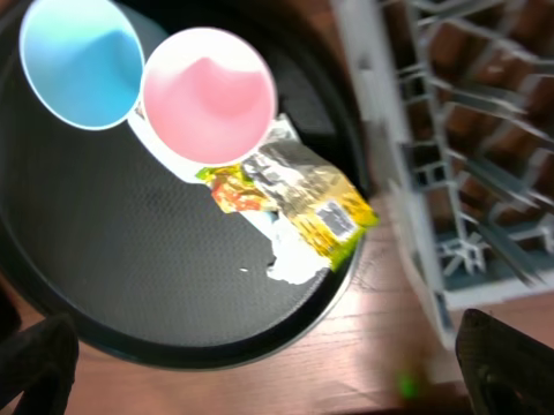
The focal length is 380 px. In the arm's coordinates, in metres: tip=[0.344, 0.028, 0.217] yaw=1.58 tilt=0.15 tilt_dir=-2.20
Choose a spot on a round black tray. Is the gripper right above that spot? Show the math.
Round black tray: at (117, 247)
Going straight down, the gripper lands at: (300, 168)
Offset right in the image ≈ -0.174 m
Offset up in the image ≈ -0.091 m
Image right, in the arm's axes = (cos(yaw), sin(yaw)) = (cos(1.58), sin(1.58)) = (-0.009, 1.000)
Image up, in the arm's axes = (-sin(yaw), cos(yaw)) = (-1.000, -0.009)
Move = offset right × image right + offset up × image up = -0.174 × (-0.009, 1.000) + (-0.091) × (-1.000, -0.009) = (0.093, -0.173) m
Target = tip + move = (0.344, 0.028) + (0.093, -0.173) = (0.437, -0.145) m
Distance to move = √(0.093² + (-0.173)²) = 0.196 m
Lined up (within 0.02 m)? 0.196 ≥ 0.02, so no
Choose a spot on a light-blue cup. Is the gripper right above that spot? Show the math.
Light-blue cup: at (89, 40)
Going straight down, the gripper lands at: (300, 168)
Offset right in the image ≈ -0.148 m
Offset up in the image ≈ 0.087 m
Image right, in the arm's axes = (cos(yaw), sin(yaw)) = (cos(1.58), sin(1.58)) = (-0.009, 1.000)
Image up, in the arm's axes = (-sin(yaw), cos(yaw)) = (-1.000, -0.009)
Move = offset right × image right + offset up × image up = -0.148 × (-0.009, 1.000) + 0.087 × (-1.000, -0.009) = (-0.086, -0.149) m
Target = tip + move = (0.344, 0.028) + (-0.086, -0.149) = (0.258, -0.121) m
Distance to move = √((-0.086)² + (-0.149)²) = 0.172 m
Lined up (within 0.02 m)? 0.172 ≥ 0.02, so no
